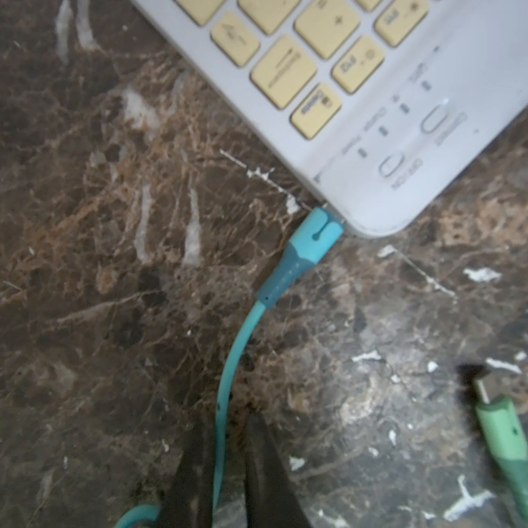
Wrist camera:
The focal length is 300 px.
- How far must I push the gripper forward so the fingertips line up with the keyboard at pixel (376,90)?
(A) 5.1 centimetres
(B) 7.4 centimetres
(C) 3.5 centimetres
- C
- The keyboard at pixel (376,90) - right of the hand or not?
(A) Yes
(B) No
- A
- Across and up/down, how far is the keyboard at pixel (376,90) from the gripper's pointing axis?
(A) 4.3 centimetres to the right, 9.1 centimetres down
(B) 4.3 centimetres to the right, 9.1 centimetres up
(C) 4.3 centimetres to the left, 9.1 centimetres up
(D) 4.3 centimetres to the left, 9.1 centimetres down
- B
